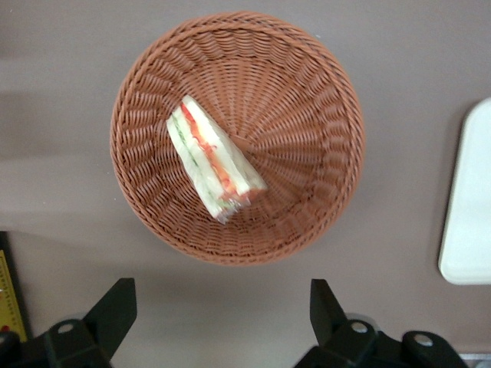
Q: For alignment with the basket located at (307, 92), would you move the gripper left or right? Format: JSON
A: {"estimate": "right"}
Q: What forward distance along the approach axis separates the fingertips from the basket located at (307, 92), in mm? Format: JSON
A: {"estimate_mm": 225}
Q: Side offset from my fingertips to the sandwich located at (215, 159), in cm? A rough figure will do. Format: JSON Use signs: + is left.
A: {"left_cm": 2}
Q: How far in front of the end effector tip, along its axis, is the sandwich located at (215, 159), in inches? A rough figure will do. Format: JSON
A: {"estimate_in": 6}
